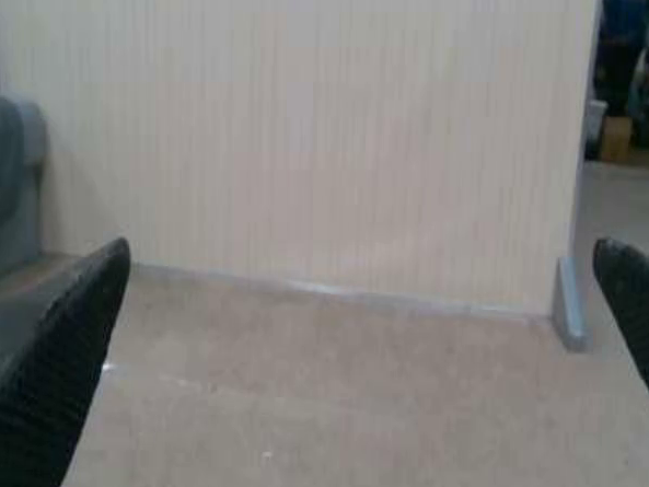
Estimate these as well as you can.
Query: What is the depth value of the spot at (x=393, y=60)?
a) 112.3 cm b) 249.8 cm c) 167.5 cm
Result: a)
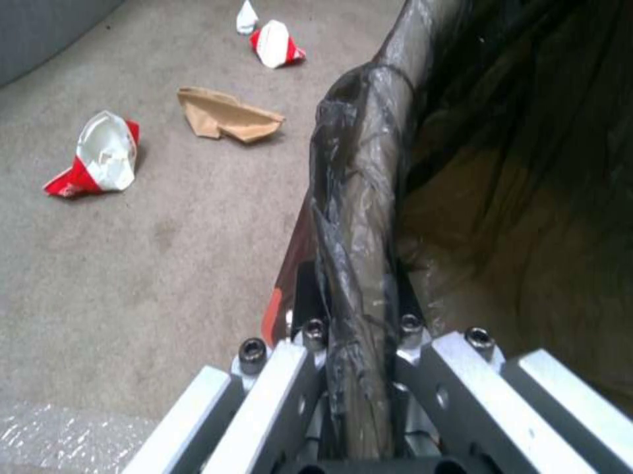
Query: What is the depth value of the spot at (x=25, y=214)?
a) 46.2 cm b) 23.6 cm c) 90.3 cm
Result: a)
